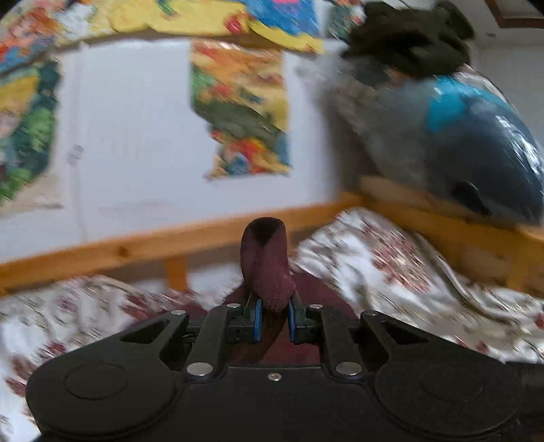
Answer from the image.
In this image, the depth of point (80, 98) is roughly 37.7 centimetres.
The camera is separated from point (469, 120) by 34.3 centimetres.
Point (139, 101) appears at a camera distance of 45.3 centimetres.
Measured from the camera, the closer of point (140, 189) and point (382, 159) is point (140, 189).
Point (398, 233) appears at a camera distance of 53.4 centimetres.
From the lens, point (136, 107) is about 45.4 centimetres away.
